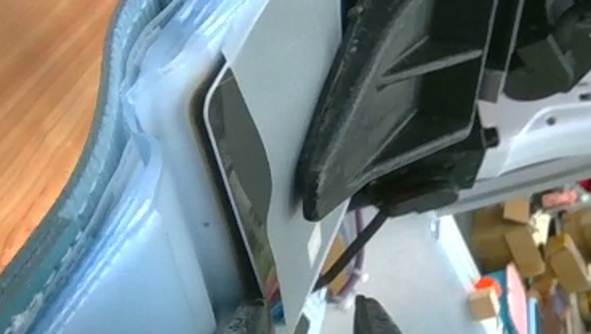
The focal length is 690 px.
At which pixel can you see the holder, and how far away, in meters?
(108, 240), 0.096 meters

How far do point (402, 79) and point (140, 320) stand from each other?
97 millimetres

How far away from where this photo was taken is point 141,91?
9.4cm

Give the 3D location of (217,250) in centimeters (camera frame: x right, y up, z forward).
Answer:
(-1.3, -1.4, 11.7)

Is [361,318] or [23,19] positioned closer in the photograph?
[361,318]

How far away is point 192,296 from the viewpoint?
11.3cm

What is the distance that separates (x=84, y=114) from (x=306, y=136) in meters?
0.230

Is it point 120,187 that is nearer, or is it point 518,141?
point 120,187

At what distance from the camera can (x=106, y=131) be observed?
0.097 m

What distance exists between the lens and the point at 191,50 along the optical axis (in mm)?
96

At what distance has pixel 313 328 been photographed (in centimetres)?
48.2

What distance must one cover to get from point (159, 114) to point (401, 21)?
3.13 inches

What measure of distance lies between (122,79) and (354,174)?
7.8 cm

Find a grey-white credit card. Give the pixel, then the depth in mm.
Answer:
(281, 48), 122 mm

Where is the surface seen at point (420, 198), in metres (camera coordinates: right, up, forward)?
(0.080, -0.021, 0.440)

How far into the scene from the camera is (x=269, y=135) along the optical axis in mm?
125

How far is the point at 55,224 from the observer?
96mm

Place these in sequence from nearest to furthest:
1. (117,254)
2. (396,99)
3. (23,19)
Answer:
(117,254), (396,99), (23,19)

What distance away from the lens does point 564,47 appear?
31.2 centimetres
